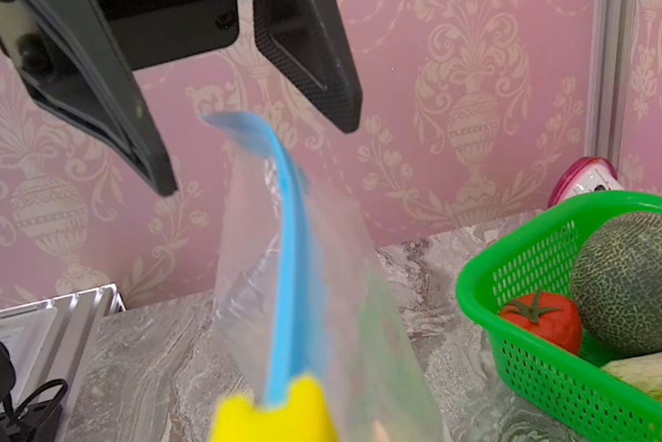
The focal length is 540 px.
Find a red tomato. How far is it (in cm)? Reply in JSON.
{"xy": [544, 314], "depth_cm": 47.0}
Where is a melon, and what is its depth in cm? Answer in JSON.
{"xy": [647, 277], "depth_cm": 44.1}
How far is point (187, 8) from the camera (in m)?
0.183
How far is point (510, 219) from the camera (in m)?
0.778
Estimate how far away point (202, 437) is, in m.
0.488
